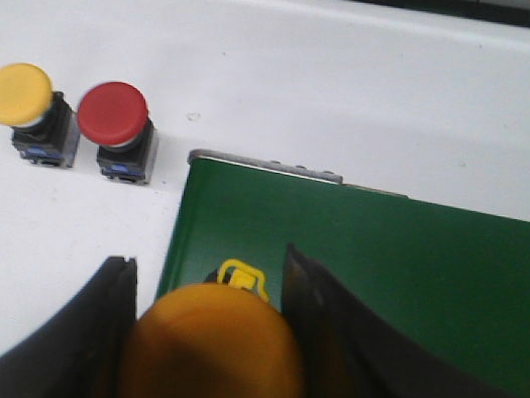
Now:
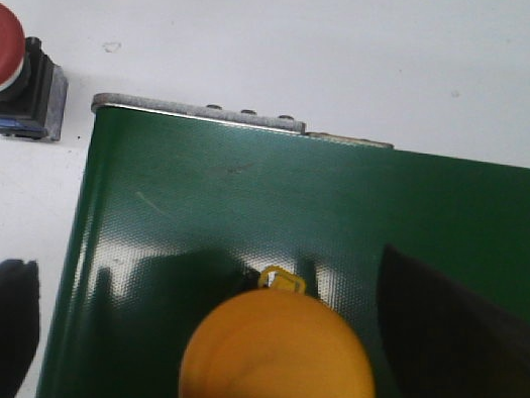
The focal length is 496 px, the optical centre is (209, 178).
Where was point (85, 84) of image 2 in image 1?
[171, 143]
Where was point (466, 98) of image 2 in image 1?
[470, 168]
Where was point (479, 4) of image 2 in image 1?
[481, 96]
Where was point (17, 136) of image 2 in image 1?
[120, 179]
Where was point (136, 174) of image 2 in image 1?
[218, 206]
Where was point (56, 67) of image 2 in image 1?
[154, 129]
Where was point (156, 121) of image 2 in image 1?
[235, 170]
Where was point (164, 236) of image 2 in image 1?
[232, 253]
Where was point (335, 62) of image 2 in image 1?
[365, 135]
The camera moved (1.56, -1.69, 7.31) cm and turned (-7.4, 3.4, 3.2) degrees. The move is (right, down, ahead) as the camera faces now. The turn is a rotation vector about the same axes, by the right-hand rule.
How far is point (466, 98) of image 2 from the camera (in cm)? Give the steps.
Match in image 1: (470, 168)
Lens distortion: small
Without the rotation = (470, 168) rotated by (7.4, -3.4, -3.2) degrees = (434, 91)
Disparity in x = 434 − 466 = -32 px
Pixels from centre = 434 − 209 = 225 px
Depth = (focal length × move right − pixels from centre × move ahead) / disparity = (496 × 1.56 − 225 × 7.31) / (-32) = (773.76 − 1644.75) / (-32) = -870.99 / (-32) = 27.2 cm
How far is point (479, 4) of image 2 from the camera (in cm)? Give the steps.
Match in image 1: (481, 96)
Lens distortion: small
Without the rotation = (481, 96) rotated by (7.4, -3.4, -3.2) degrees = (445, 17)
Disparity in x = 445 − 479 = -34 px
Pixels from centre = 445 − 209 = 236 px
Depth = (focal length × move right − pixels from centre × move ahead) / disparity = (496 × 1.56 − 236 × 7.31) / (-34) = (773.76 − 1725.16) / (-34) = -951.4 / (-34) = 28.0 cm
